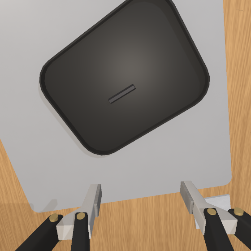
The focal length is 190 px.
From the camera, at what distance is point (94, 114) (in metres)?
0.272

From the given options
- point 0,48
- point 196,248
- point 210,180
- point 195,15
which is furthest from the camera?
point 196,248

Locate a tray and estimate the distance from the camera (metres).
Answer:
(119, 62), 0.248 metres

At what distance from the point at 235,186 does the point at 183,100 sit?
0.563 feet

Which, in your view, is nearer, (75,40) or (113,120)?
(75,40)

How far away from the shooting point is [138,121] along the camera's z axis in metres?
0.273

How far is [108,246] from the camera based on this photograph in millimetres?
355

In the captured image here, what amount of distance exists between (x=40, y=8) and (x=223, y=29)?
0.232m

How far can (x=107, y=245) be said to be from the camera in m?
0.354

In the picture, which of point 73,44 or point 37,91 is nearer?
point 73,44

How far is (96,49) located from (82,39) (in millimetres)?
21

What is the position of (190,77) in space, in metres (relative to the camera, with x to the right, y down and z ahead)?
(0.087, -0.065, 0.250)

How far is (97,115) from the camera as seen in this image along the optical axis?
0.894 ft

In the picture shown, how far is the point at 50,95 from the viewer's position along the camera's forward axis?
266mm

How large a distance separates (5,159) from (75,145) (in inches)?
4.72

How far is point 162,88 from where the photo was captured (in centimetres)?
25.7

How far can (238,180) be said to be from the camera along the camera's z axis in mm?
299

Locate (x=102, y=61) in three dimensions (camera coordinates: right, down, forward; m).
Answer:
(-0.030, -0.085, 0.249)
